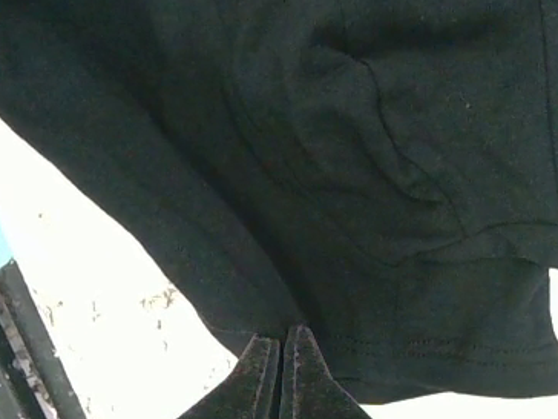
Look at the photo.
Input: is point 295,358 behind point 552,189 depth-wise
Output: No
Input: Tell me the distance between the camera and point 437,355.
Output: 7.5 inches.
Input: Okay, point 114,143 versus point 97,373: which one's closer to the camera?
Output: The closer one is point 114,143.
Input: Judging from the image, how far is point 552,189 from point 295,358?
Output: roughly 3.7 inches
Input: Depth estimate for point 448,382, please.
Output: Maybe 7.6 inches.
Input: Does point 523,410 fall at a range of less than 4 inches from the camera?
Output: No
